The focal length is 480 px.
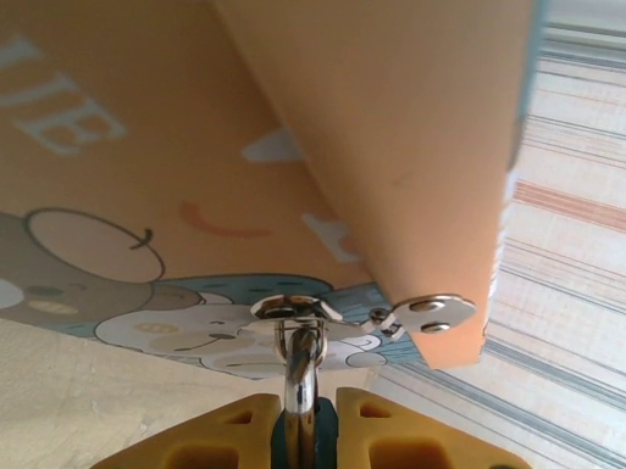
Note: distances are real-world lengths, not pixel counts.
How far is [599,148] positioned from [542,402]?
0.37m

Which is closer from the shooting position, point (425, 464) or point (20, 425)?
point (425, 464)

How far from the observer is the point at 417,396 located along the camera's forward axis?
2.246 feet

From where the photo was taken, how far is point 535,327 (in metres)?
0.66

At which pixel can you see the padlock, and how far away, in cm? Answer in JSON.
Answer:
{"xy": [303, 468], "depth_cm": 6.6}

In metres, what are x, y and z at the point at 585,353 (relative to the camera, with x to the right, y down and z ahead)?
(0.358, 0.158, 0.631)

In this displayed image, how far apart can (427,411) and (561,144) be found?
435mm

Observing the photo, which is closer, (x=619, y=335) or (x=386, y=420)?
(x=386, y=420)

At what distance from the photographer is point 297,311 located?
8.1 cm

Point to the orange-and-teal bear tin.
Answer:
(95, 169)

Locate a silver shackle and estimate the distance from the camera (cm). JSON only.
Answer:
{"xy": [302, 370], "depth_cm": 7.3}

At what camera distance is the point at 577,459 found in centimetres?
60.5

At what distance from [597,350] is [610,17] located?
0.49m

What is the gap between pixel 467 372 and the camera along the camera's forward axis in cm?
67.1

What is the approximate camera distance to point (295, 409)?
0.07m

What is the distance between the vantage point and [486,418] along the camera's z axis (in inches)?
25.57

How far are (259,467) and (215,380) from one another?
219 mm

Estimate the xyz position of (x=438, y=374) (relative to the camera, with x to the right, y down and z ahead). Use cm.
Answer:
(18.0, 20.1, 68.2)

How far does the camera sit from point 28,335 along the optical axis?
0.15m

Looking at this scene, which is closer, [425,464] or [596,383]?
[425,464]
